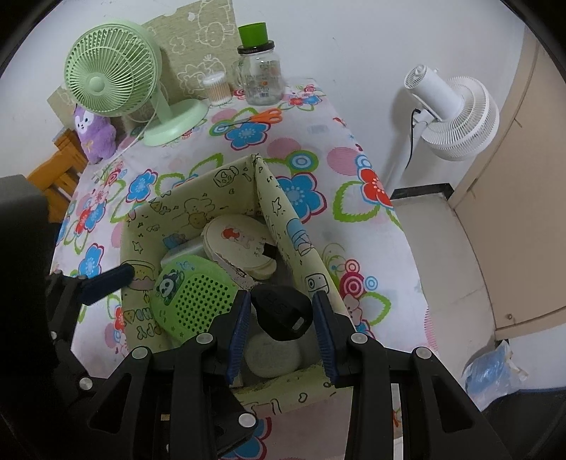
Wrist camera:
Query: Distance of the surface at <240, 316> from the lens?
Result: 9.6 centimetres
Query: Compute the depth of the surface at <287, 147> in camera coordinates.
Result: 33.1 centimetres
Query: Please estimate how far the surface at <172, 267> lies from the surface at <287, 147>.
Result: 25.7 centimetres
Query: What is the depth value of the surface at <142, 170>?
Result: 36.6 centimetres
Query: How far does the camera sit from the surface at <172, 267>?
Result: 17.9 centimetres
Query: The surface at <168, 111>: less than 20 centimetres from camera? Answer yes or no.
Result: no
